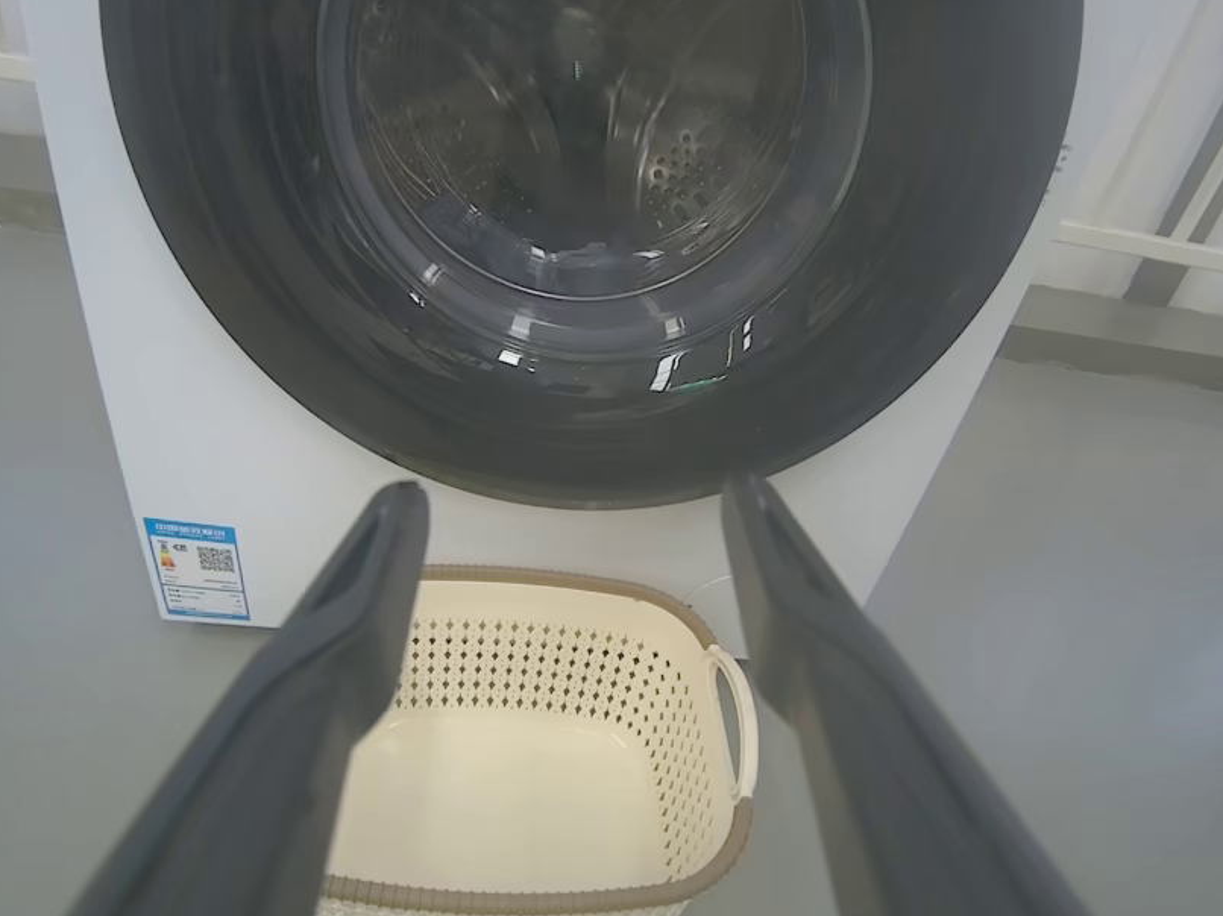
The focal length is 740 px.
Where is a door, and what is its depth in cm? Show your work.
Pixel: (232, 219)
Endpoints: (135, 173), (1047, 173)
Size in pixels = 1047 − 135 = 912 px
Real size ≈ 45.4 cm
Depth = focal length × real size / size in pixels = 740 × 45.4 / 912 = 36.8 cm
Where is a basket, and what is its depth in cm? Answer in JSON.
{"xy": [566, 655], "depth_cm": 55.4}
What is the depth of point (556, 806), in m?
0.524
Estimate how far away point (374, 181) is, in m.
0.414
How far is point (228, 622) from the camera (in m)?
0.571
